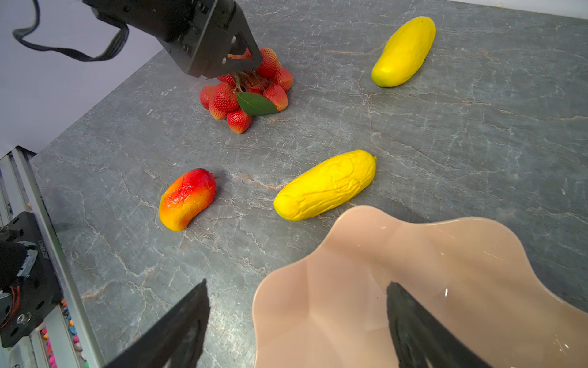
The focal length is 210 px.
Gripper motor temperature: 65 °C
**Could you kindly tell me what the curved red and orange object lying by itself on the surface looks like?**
It looks like a mango, possibly an artificial one.

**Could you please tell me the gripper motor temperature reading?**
65 °C

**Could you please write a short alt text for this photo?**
A robot's workspace with artificial-looking fruit and a pale pink, wavy-edged container on a grey, veined surface.

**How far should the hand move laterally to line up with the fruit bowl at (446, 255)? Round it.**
0.12 metres to the right

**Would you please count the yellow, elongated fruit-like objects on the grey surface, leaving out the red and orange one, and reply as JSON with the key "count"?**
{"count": 2}

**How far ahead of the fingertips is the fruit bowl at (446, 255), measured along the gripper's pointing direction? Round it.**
0.06 metres

